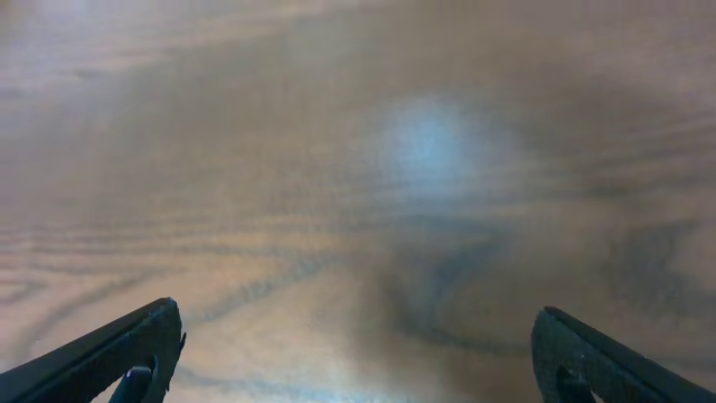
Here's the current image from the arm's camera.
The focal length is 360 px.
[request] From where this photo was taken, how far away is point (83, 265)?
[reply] roughly 22.7 centimeters
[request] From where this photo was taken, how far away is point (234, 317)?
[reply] roughly 18.6 centimeters
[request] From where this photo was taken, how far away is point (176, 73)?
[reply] roughly 27.9 centimeters
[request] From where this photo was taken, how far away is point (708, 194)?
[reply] roughly 15.0 centimeters
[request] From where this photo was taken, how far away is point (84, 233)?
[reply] roughly 23.8 centimeters
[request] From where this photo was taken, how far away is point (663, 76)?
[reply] roughly 17.5 centimeters
